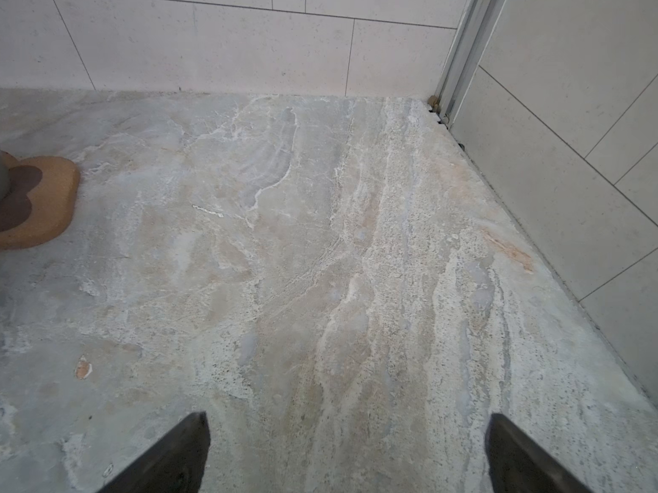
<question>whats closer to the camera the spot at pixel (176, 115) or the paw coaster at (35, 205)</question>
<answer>The paw coaster at (35, 205).</answer>
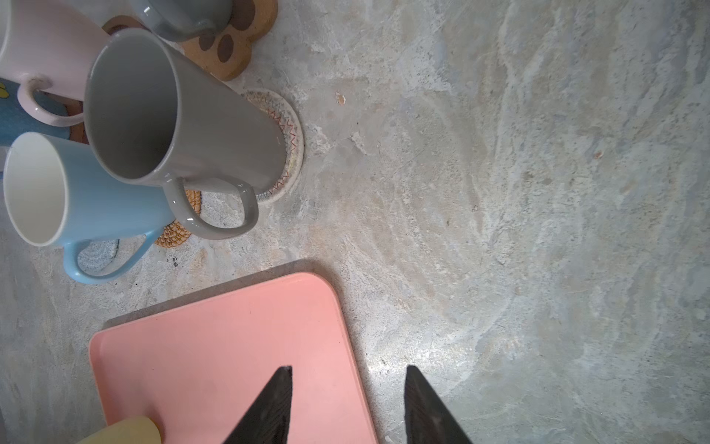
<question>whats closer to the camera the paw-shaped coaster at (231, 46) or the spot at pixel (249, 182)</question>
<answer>The spot at pixel (249, 182).</answer>
